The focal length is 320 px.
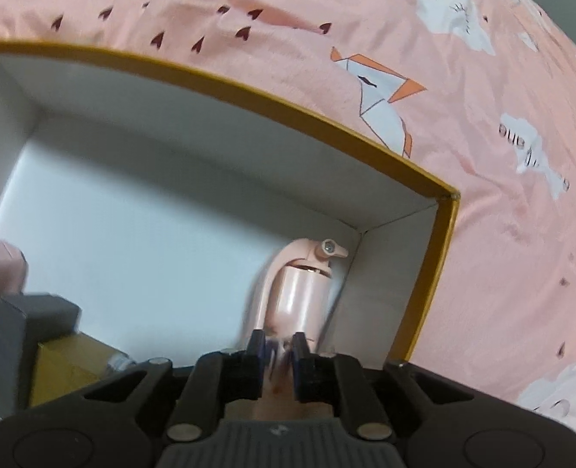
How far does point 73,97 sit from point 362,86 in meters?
0.213

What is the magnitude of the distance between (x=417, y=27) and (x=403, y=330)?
0.388 m

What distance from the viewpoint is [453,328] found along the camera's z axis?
204mm

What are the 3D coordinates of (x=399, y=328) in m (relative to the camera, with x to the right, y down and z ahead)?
(0.045, 0.038, 0.123)

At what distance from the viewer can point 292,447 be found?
0.049 metres

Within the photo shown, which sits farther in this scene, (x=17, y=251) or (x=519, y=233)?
(x=519, y=233)

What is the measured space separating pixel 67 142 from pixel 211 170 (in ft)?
0.420

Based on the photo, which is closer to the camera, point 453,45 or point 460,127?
point 460,127

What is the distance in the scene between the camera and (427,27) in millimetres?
341

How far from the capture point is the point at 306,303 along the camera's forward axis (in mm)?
172

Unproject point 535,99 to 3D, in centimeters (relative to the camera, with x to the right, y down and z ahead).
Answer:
(41.5, -23.8, 39.0)

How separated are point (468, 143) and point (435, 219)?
0.220m

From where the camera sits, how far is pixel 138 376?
0.249 ft

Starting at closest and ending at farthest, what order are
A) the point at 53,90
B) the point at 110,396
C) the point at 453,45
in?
the point at 110,396 < the point at 53,90 < the point at 453,45

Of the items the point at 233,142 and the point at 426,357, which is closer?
the point at 233,142

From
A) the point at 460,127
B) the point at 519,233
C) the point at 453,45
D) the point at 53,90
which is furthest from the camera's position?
the point at 453,45

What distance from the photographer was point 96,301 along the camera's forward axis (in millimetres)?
197

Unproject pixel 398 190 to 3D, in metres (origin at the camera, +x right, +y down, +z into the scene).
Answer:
(0.052, -0.021, 0.146)

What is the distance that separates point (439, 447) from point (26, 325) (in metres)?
0.191

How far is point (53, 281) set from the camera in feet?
0.635

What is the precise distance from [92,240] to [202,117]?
125 millimetres

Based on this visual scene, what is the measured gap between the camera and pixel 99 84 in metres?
0.146

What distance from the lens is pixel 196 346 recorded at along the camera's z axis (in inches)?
7.95
